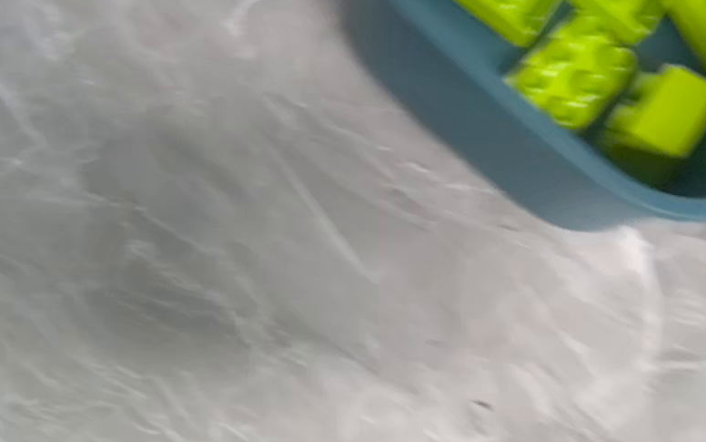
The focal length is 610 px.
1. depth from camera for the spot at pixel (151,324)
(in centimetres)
The camera is 20.7 cm from the spot at pixel (151,324).
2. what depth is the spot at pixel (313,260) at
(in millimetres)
223 mm from the camera.
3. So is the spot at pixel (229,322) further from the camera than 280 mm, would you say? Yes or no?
no
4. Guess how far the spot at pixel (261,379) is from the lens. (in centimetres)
Around 20.9 cm.
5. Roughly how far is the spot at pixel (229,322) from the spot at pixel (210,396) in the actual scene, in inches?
I get 1.0 in.
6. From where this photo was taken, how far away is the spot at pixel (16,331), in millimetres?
199 mm from the camera.
